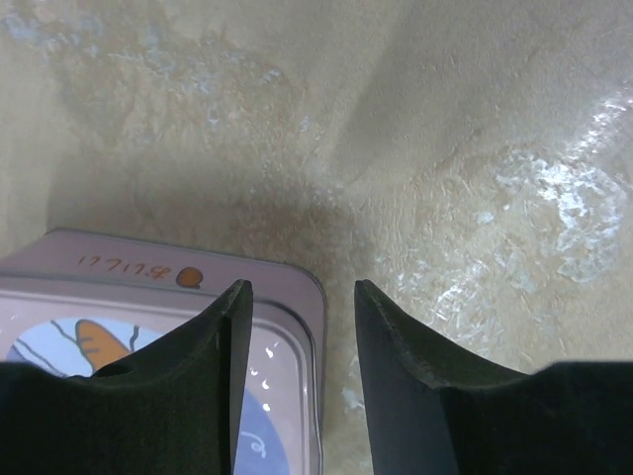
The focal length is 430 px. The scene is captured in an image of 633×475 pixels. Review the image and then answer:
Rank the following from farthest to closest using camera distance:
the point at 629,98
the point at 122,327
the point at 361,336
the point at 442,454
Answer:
1. the point at 122,327
2. the point at 629,98
3. the point at 361,336
4. the point at 442,454

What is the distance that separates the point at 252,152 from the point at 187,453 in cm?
15.1

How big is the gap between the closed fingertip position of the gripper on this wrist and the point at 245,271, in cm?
6.9

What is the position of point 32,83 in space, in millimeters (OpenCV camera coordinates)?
(-145, -78, 214)

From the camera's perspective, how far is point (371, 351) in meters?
0.106

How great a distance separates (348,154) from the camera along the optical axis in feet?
0.616

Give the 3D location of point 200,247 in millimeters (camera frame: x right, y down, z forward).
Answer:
(-63, 6, 232)

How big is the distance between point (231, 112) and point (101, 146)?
7.9cm

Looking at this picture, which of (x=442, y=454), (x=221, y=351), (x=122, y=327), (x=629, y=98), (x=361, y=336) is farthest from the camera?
(x=122, y=327)

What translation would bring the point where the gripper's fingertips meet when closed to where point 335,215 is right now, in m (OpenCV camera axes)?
(0.014, -0.028, 0.052)

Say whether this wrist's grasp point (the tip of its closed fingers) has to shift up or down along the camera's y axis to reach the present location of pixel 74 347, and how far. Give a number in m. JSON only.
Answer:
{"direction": "down", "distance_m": 0.032}

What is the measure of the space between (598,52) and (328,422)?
22.9 centimetres

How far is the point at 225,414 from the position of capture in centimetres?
9.7

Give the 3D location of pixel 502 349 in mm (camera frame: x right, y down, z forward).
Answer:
(91, 55, 209)

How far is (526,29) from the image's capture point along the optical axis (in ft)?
0.499

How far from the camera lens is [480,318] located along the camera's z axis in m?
0.205

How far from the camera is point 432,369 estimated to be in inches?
2.88

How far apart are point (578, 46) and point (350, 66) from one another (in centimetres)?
8.0

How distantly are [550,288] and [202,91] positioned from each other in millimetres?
178

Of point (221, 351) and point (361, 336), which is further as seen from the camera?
point (361, 336)

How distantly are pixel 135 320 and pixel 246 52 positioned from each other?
12.1 centimetres

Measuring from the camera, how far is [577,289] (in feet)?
0.614

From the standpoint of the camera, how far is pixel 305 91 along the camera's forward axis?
18.1cm

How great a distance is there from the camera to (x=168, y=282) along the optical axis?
0.197m

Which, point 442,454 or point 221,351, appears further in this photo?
point 221,351

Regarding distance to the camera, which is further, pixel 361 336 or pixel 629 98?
pixel 629 98

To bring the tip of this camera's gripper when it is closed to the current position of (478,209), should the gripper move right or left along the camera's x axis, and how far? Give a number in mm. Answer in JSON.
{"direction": "right", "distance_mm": 73}
